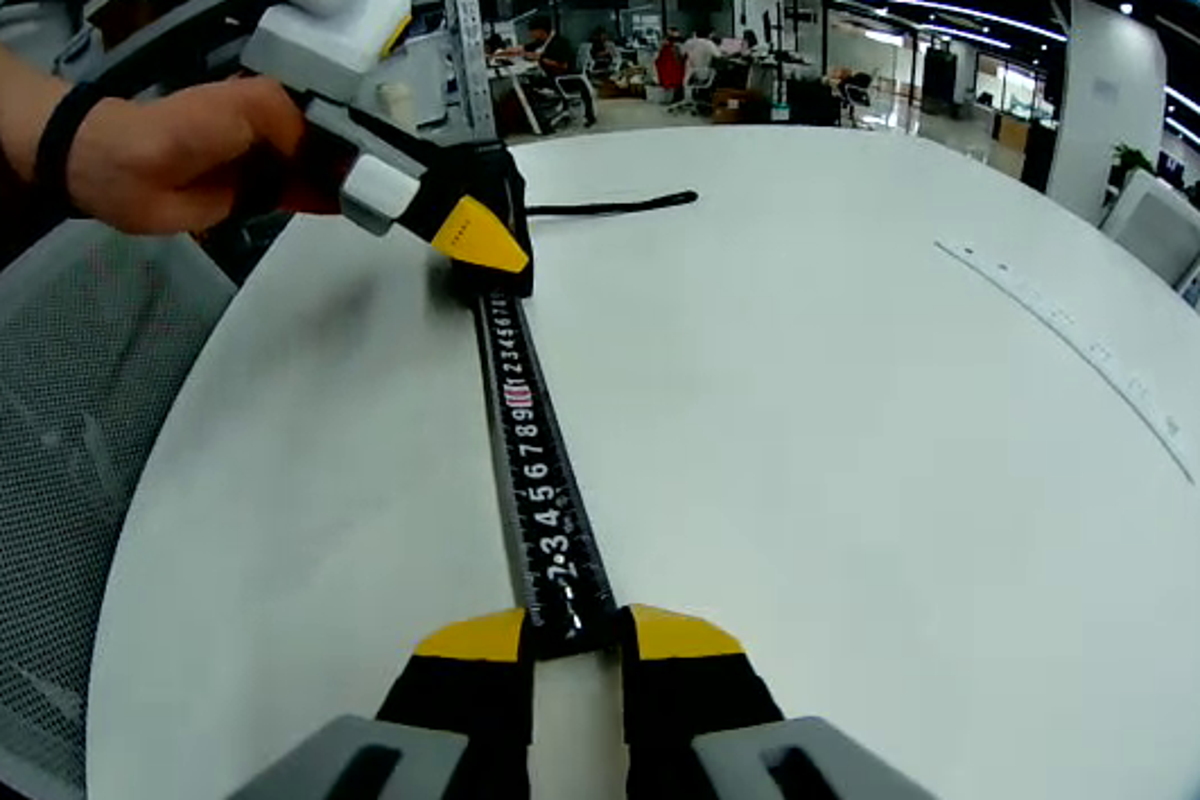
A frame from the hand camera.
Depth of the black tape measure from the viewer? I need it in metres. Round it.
Maybe 0.12 m.
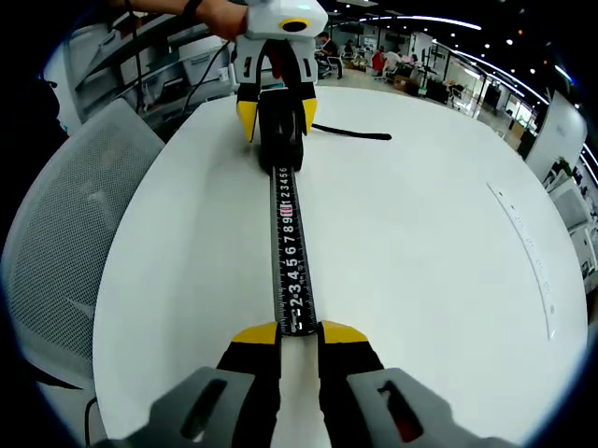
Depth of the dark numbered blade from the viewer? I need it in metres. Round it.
Maybe 0.12 m.
